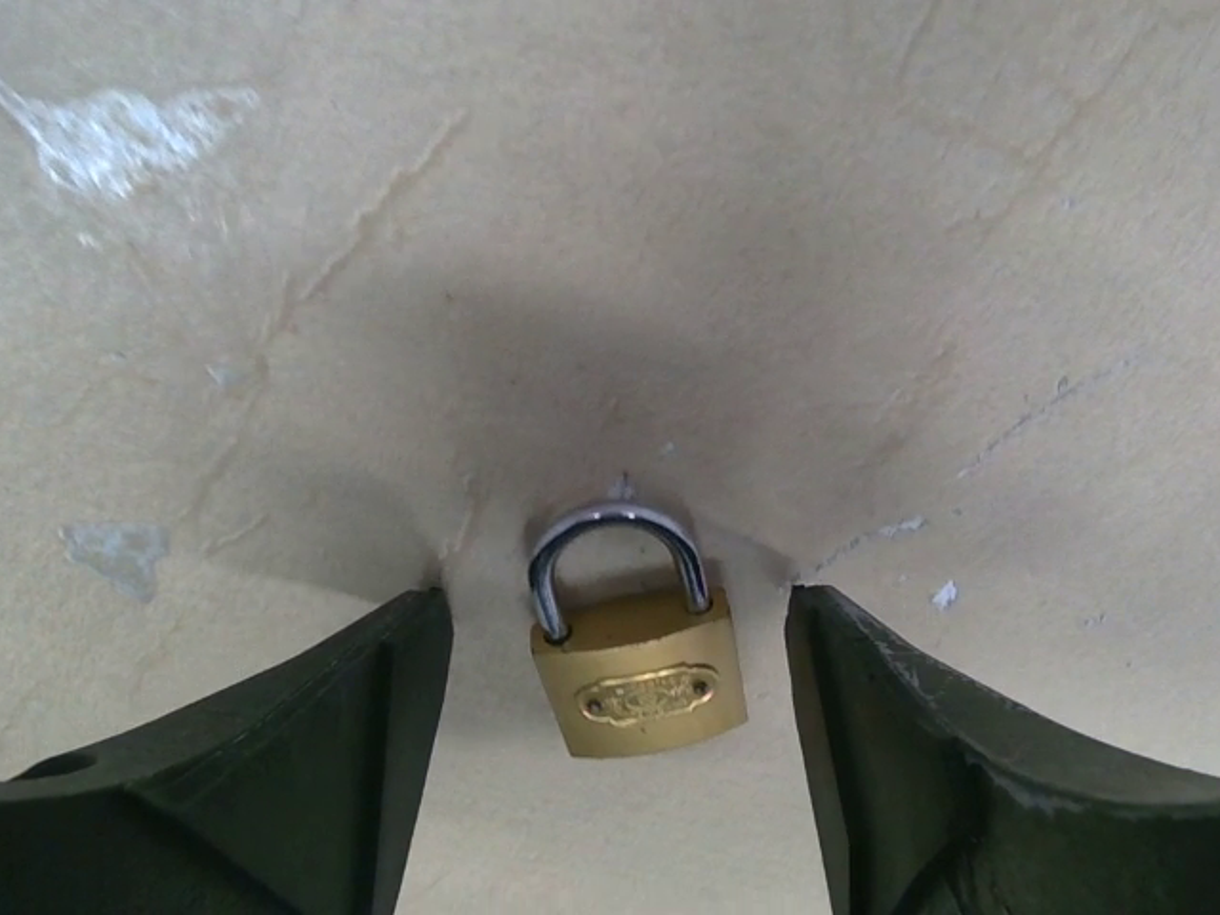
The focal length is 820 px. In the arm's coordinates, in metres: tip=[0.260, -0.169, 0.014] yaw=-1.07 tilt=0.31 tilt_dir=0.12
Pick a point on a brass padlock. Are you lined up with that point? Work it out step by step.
Brass padlock: at (637, 662)
Where the gripper would land: (621, 603)
Offset right in the picture ≈ 0.002 m
Offset up in the picture ≈ -0.008 m
Picture right, in the arm's axes = (cos(yaw), sin(yaw)) = (cos(-1.07), sin(-1.07)) = (0.480, -0.877)
Picture up, in the arm's axes = (-sin(yaw), cos(yaw)) = (0.877, 0.480)
Move = offset right * picture right + offset up * picture up = 0.002 * (0.480, -0.877) + (-0.008) * (0.877, 0.480) = (-0.006, -0.006) m
New position = tip + move = (0.260, -0.169) + (-0.006, -0.006) = (0.254, -0.175) m
Length of the move = sqrt((-0.006)^2 + (-0.006)^2) = 0.008 m
Lined up (within 0.02 m)? 0.008 < 0.02, so yes
